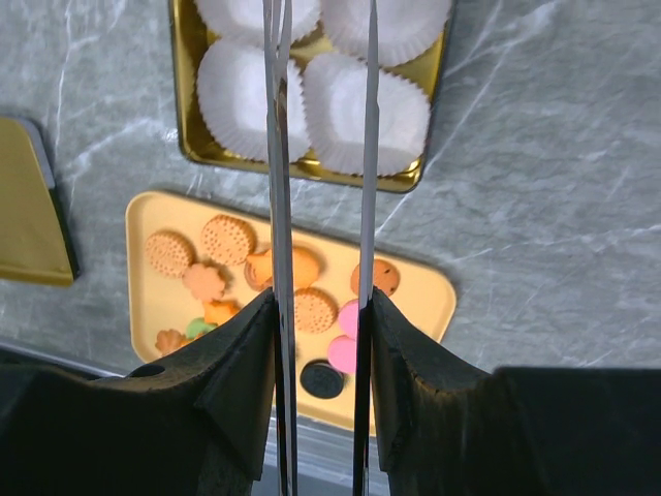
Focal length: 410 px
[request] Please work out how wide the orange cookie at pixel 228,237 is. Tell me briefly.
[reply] 4.4 centimeters wide.
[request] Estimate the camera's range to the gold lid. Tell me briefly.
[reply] Around 42.7 centimeters.
